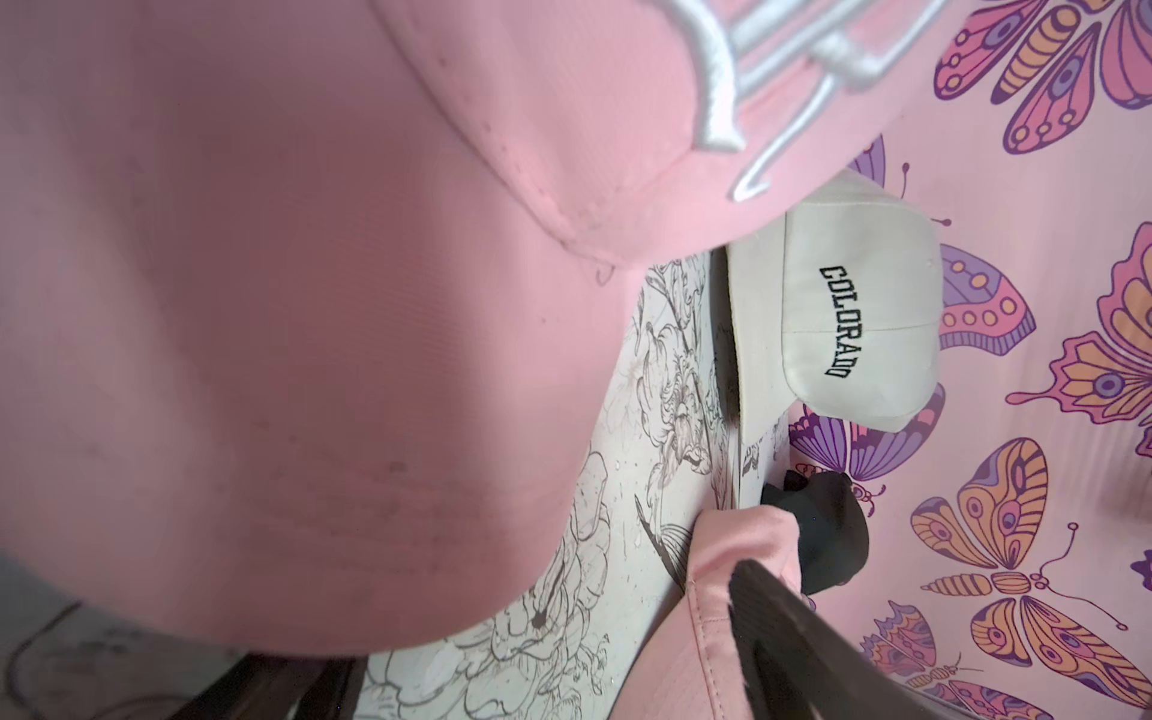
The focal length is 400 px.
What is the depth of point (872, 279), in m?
0.27
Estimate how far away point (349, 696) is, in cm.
8.3
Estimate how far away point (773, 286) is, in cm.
28.5
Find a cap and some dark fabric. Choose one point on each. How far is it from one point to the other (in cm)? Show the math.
Cap: at (834, 278), depth: about 27.7 cm
Dark fabric: at (818, 498), depth: about 40.7 cm
Difference in the image plane: about 20.0 cm
Depth difference = 40.7 - 27.7 = 13.0 cm
Total distance = sqrt(difference in the image plane^2 + depth difference^2) = sqrt(20.0^2 + 13.0^2) = 23.9 cm
